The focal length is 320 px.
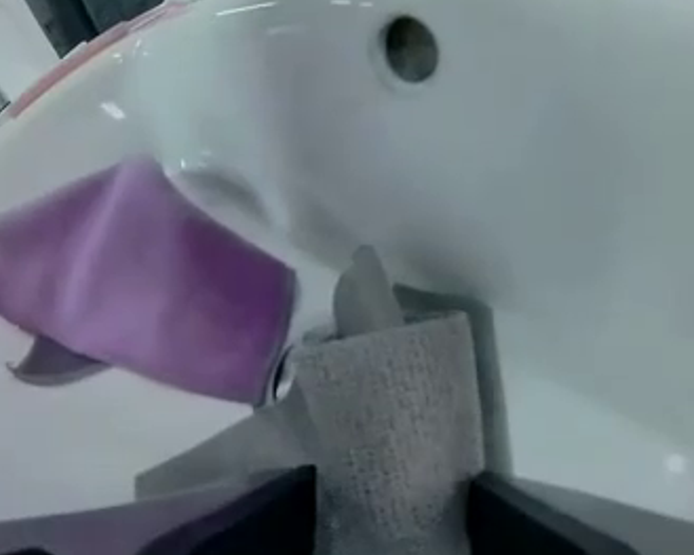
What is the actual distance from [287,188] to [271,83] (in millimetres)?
49

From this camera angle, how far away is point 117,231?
16.8 centimetres

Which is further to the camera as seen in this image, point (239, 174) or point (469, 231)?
point (239, 174)

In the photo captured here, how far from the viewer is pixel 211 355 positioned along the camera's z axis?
14.4 cm

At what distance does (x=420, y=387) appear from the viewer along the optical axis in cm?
7.9

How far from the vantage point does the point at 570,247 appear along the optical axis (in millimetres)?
79

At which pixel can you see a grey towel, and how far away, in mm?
[387,461], 75 mm

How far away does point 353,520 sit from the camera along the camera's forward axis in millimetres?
74

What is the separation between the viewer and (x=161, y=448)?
12.5 cm

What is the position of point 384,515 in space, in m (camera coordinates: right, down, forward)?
(0.009, 0.066, 0.073)

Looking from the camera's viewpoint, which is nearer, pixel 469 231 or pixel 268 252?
pixel 469 231

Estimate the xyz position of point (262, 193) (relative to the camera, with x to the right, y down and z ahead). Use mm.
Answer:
(-47, -47, 178)

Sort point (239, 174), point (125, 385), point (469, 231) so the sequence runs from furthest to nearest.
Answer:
point (239, 174) → point (125, 385) → point (469, 231)

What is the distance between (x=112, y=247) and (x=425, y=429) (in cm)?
18.7

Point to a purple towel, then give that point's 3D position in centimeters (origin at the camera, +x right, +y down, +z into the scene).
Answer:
(129, 279), at (-11.8, -0.1, 16.0)

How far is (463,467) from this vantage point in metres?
0.076

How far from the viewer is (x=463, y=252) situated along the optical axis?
0.350 feet

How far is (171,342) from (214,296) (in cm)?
3.1

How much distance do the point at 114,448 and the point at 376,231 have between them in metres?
0.161
